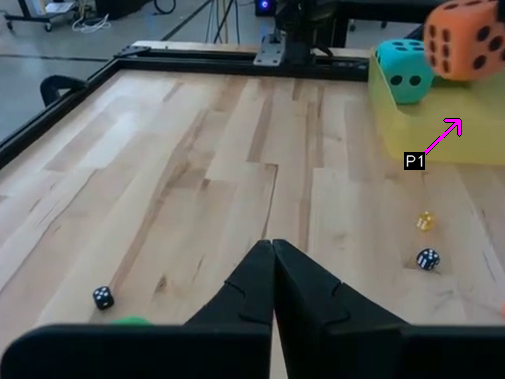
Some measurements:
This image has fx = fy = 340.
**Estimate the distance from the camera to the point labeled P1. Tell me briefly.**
That's 0.392 metres.

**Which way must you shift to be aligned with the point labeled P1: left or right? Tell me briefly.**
The point labeled P1? right.

